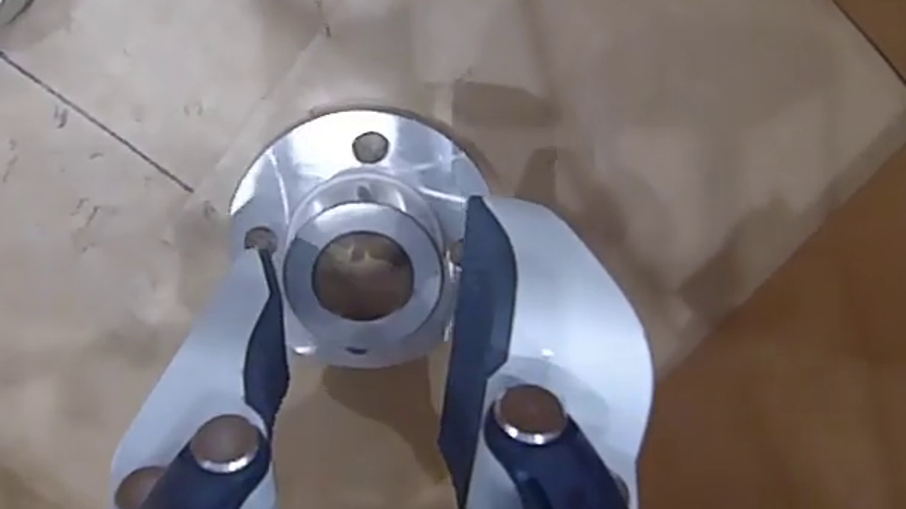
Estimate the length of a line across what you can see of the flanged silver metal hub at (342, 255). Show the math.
Actual size ≈ 5.4 cm
Edge pixels: (312, 357), (385, 111)
Size in the image = √((385 − 312)² + (357 − 111)²) = 257 px
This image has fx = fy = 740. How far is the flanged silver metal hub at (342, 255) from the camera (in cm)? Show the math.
Depth = focal length × actual size / size in the image = 740 × 5.4 / 257 = 15.5 cm
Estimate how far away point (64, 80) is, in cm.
15.4
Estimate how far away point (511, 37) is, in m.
0.155
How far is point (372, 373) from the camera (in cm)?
18.3
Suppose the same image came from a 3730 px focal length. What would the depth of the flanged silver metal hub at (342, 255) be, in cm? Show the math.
Depth = focal length × actual size / size in the image = 3730 × 5.4 / 257 = 78.4 cm
